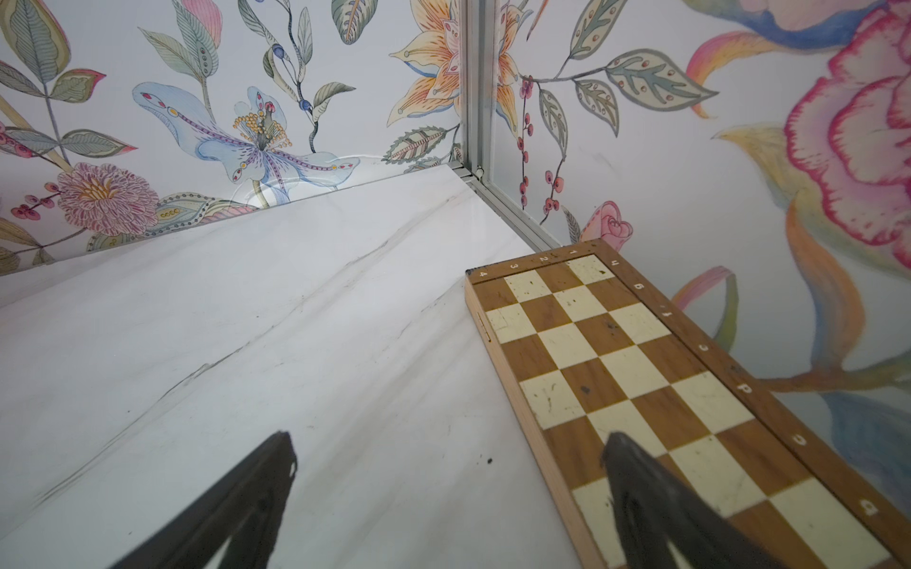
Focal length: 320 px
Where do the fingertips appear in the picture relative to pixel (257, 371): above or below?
In the picture, the fingertips are below pixel (257, 371).
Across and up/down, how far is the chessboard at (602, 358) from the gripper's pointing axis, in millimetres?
The alignment correction needed for the chessboard at (602, 358) in the gripper's own frame is 91 mm right and 37 mm down.
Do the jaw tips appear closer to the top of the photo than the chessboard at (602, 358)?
No.
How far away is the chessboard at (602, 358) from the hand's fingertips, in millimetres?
The fingertips are 130 mm from the chessboard at (602, 358).
